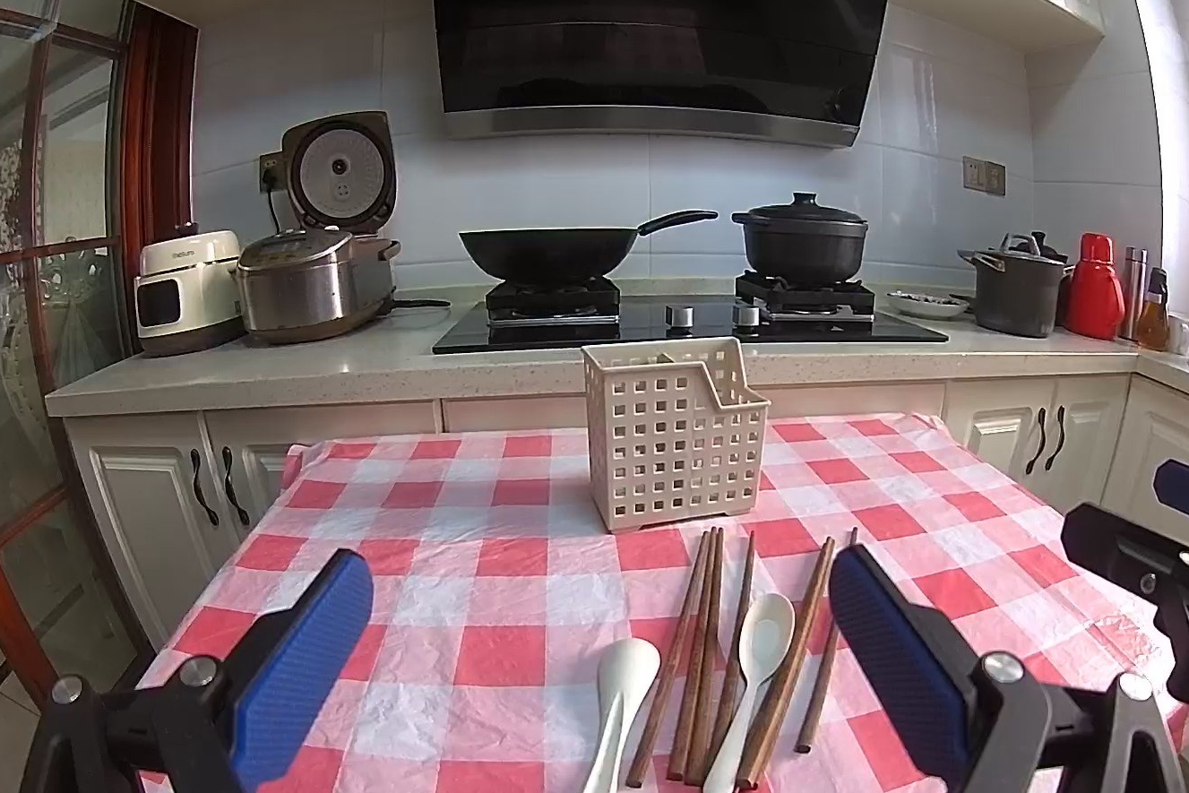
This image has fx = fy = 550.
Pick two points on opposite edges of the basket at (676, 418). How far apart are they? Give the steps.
True span ≈ 16.3 cm
Edge pixels: (673, 342), (684, 519)
Span in the image = √((684 - 673)² + (519 - 342)²) = 177 px
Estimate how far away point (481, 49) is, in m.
0.901
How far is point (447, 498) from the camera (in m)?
0.537
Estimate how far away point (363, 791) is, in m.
0.216
